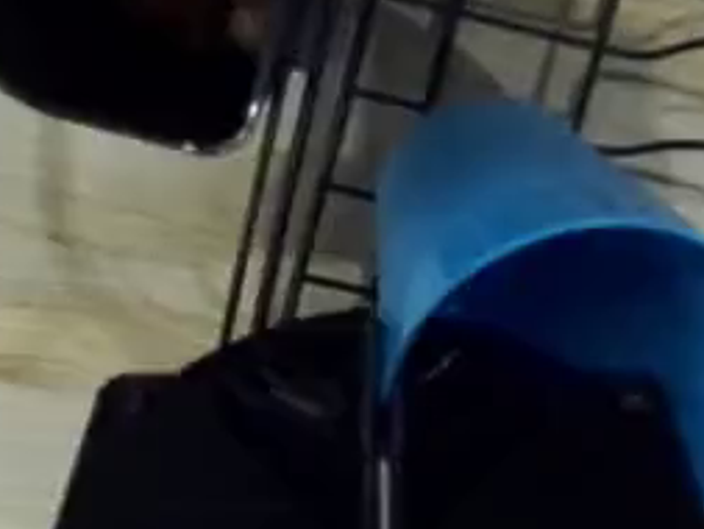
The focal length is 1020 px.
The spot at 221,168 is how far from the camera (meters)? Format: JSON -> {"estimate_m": 0.297}
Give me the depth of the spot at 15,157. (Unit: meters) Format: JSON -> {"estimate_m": 0.292}
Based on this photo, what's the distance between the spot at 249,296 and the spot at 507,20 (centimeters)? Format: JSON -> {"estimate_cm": 11.1}
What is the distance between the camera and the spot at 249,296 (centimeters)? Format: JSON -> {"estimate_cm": 30.7}
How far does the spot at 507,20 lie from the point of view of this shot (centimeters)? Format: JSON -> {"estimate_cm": 29.2}
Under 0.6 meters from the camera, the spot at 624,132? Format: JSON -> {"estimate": true}
